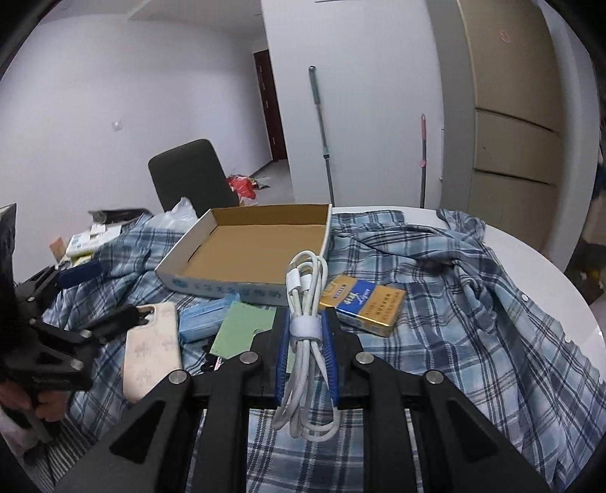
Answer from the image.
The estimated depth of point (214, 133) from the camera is 2.43 metres.
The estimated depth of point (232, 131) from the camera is 2.79 metres.
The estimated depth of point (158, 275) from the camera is 0.30 metres.
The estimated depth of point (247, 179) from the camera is 2.52 metres.
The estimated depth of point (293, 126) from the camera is 1.23 metres.
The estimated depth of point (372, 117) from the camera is 1.09 metres.
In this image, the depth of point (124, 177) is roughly 1.37 metres.
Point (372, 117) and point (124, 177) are 1.83 metres apart.
